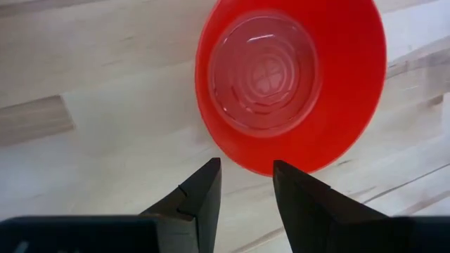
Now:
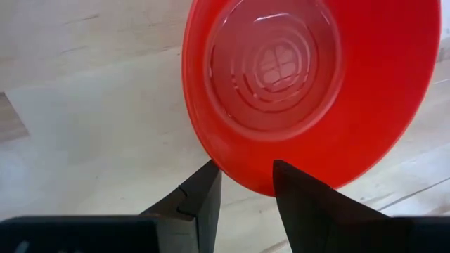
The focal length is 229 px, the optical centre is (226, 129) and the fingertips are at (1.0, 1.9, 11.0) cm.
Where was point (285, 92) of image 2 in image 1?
[277, 96]
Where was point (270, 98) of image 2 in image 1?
[263, 101]
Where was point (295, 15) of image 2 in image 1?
[279, 35]
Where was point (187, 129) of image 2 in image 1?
[198, 126]
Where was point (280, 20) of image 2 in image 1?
[267, 40]
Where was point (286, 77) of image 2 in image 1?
[275, 84]
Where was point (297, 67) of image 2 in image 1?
[285, 76]
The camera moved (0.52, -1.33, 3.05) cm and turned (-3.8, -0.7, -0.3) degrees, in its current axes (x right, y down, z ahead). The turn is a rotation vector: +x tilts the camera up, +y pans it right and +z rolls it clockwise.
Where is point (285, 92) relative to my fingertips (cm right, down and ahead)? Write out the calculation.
Match in image 1: (277, 96)
Lens distortion: small
Without the rotation = (277, 96) rotated by (3.8, 0.7, 0.3) degrees = (281, 80)
Shift in y = 80 - 92 = -12 px
Pixels from centre = 80 - 129 = -49 px
Depth = (focal length * move down - pixels from centre * move ahead) / shift = (229 * (-1.33) - (-49) * 3.05) / (-12) = (-304.57 - (-149.45)) / (-12) = -155.12 / (-12) = 12.9 cm
Right of the camera = (x - centre x) * depth / focal length = (285 - 226) * 12.9 / 229 = 3.3 cm
Down from the camera = (y - centre y) * depth / focal length = (92 - 129) * 12.9 / 229 = -2.1 cm
From the fingertips = (right, down, depth) - fingertips = (3.3, -2.1, 12.9) - (1.0, 1.9, 11.0) = (2.3, -4.0, 1.9) cm
Is that point where the fingertips would close? no
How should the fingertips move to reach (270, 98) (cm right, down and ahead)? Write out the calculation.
Match in image 1: (263, 101)
Lens distortion: small
Without the rotation = (263, 101) rotated by (3.8, 0.7, 0.3) degrees = (266, 86)
Shift in y = 86 - 98 = -12 px
Pixels from centre = 86 - 129 = -43 px
Depth = (focal length * move down - pixels from centre * move ahead) / shift = (229 * (-1.33) - (-43) * 3.05) / (-12) = (-304.57 - (-131.15)) / (-12) = -173.42 / (-12) = 14.5 cm
Right of the camera = (x - centre x) * depth / focal length = (270 - 226) * 14.5 / 229 = 2.8 cm
Down from the camera = (y - centre y) * depth / focal length = (98 - 129) * 14.5 / 229 = -2.0 cm
From the fingertips = (right, down, depth) - fingertips = (2.8, -2.0, 14.5) - (1.0, 1.9, 11.0) = (1.8, -3.9, 3.5) cm
Is that point where the fingertips would close? no
